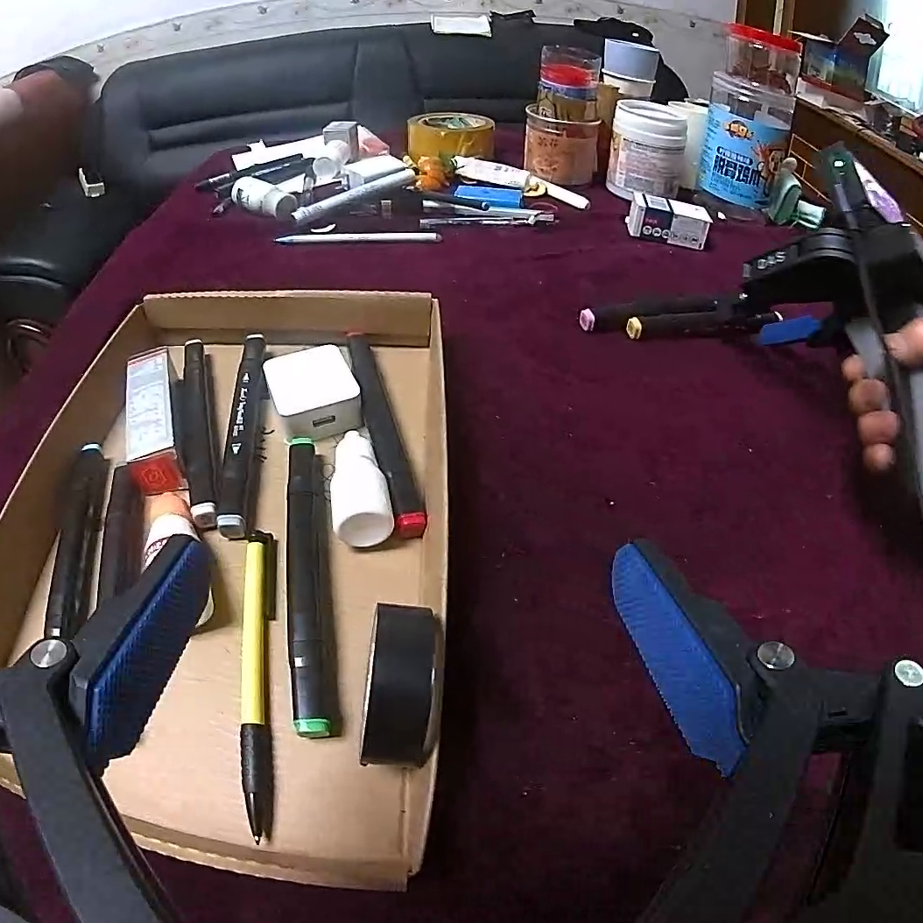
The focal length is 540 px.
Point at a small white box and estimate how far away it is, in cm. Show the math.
Position in the image: (314, 391)
Edges: (274, 405), (356, 382)
Size in pixels = √((356 - 274)² + (405 - 382)²) = 85 px
Actual size ≈ 4.5 cm
Depth = focal length · actual size / size in pixels = 540 · 4.5 / 85 = 28.6 cm
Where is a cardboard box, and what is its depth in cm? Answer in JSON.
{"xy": [348, 822], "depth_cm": 14.5}
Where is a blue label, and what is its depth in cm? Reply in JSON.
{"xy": [743, 151], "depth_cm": 45.1}
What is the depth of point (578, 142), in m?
0.52
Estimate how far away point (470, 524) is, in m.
0.25
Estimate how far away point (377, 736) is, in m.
0.14
